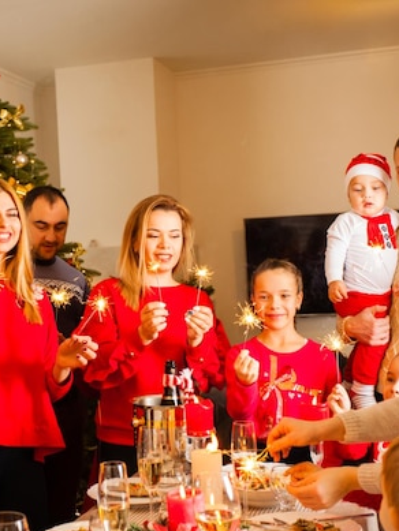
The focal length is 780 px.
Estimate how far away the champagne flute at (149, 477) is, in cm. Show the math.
Opposite edges: (151, 427), (151, 519)
Physical size: about 24.6 cm
Size in pixels = 519 - 427 = 92 px
Distance from the camera = focal length * physical size / size in pixels = 780 * 24.6 / 92 = 208.6 cm
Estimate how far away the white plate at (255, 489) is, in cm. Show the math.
Opposite edges: (222, 468), (284, 468)
Physical size: about 17.2 cm
Size in pixels = 284 - 222 = 62 px
Distance from the camera = focal length * physical size / size in pixels = 780 * 17.2 / 62 = 216.4 cm
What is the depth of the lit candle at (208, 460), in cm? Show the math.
Opposite edges: (211, 434), (211, 475)
Physical size: about 10.4 cm
Size in pixels = 475 - 434 = 41 px
Distance from the camera = focal length * physical size / size in pixels = 780 * 10.4 / 41 = 197.9 cm
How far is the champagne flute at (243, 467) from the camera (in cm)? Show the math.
Opposite edges: (244, 420), (243, 515)
Physical size: about 26.8 cm
Size in pixels = sqrt((244 - 243)^2 + (515 - 420)^2) = 95 px
Distance from the camera = focal length * physical size / size in pixels = 780 * 26.8 / 95 = 220.0 cm
